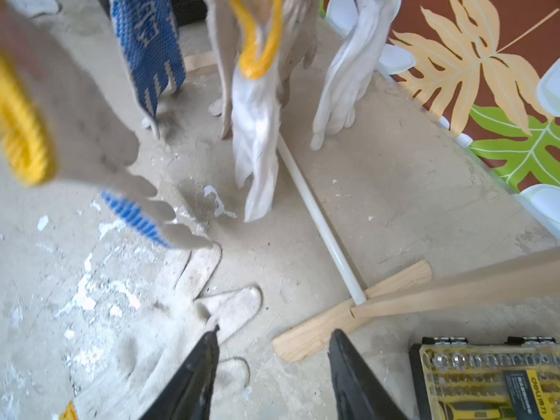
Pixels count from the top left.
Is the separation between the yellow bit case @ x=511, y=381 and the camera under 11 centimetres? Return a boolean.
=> False
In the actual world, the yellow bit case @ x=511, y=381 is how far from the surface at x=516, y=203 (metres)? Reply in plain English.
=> Measured point to point, the yellow bit case @ x=511, y=381 and the surface at x=516, y=203 are 0.264 metres apart.
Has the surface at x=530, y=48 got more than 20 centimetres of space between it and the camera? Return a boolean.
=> True
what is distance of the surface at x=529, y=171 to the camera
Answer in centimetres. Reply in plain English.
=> From the viewpoint of this photo, the surface at x=529, y=171 is 39.7 centimetres away.
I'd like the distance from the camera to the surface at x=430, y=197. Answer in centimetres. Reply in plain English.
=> The range from the camera to the surface at x=430, y=197 is 37.1 centimetres.
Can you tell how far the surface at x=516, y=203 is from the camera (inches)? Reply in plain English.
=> From the viewpoint of this photo, the surface at x=516, y=203 is 15.4 inches away.
